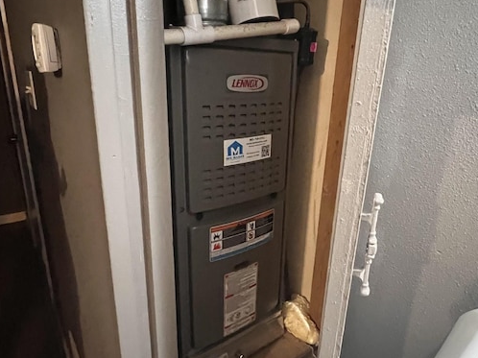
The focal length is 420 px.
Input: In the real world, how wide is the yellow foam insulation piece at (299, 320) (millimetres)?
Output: approx. 101 millimetres
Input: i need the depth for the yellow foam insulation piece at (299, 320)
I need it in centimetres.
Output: approx. 159 centimetres
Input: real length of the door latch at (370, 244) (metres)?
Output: approx. 0.22 metres
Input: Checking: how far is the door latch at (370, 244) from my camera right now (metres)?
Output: approx. 0.87 metres
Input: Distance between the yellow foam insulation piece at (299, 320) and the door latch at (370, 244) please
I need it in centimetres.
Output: approx. 83 centimetres
